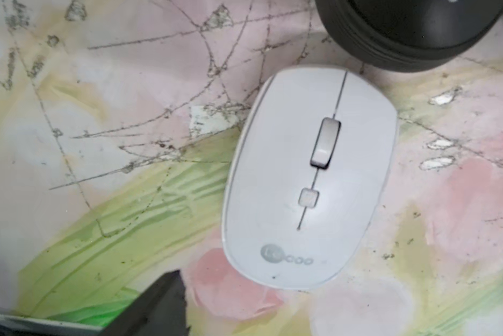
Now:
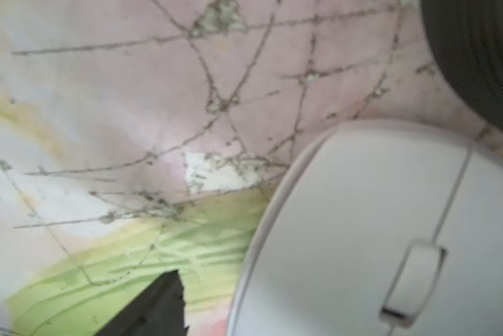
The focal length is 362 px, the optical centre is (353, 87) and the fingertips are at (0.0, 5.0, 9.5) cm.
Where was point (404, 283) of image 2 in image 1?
[320, 143]
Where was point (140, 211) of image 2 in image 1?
[154, 158]
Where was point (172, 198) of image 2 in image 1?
[178, 143]
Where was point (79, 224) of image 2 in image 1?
[105, 176]
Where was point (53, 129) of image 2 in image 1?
[103, 99]
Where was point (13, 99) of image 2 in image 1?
[79, 80]
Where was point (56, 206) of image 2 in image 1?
[90, 163]
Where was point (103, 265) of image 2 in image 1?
[117, 214]
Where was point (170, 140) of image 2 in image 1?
[182, 98]
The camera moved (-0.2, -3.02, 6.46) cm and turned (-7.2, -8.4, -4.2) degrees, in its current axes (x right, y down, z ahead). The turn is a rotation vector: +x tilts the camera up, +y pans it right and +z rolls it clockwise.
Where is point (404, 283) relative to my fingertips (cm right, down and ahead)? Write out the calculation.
In image 1: (320, 143)
Lens distortion: small
Corrected for the turn = (320, 143) rotated by (7.2, 8.4, 4.2) degrees = (371, 96)
Disparity in y = 96 − 283 = -187 px
Pixels from centre = 96 − 87 = 9 px
Depth = (focal length × move down − pixels from centre × move ahead) ÷ disparity = (362 × (-3.02) − 9 × 6.46) ÷ (-187) = (-1093.24 − 58.14) ÷ (-187) = -1151.38 ÷ (-187) = 6.2 cm
Right of the camera ≈ 0.9 cm
Down from the camera ≈ 3.1 cm
Offset = (right, down, depth) − fingertips = (0.9, 3.1, 6.2) − (0.0, 5.0, 9.5) = (0.9, -1.9, -3.3) cm
Between the fingers? no
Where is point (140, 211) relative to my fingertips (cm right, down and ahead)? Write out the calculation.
In image 1: (154, 158)
Lens distortion: small
Corrected for the turn = (154, 158) rotated by (7.2, 8.4, 4.2) degrees = (218, 97)
Disparity in y = 97 − 211 = -114 px
Pixels from centre = 97 − 87 = 10 px
Depth = (focal length × move down − pixels from centre × move ahead) ÷ disparity = (362 × (-3.02) − 10 × 6.46) ÷ (-114) = (-1093.24 − 64.6) ÷ (-114) = -1157.84 ÷ (-114) = 10.2 cm
Right of the camera ≈ -6.0 cm
Down from the camera ≈ 3.2 cm
Offset = (right, down, depth) − fingertips = (-6.0, 3.2, 10.2) − (0.0, 5.0, 9.5) = (-6.0, -1.8, 0.7) cm
Between the fingers? no
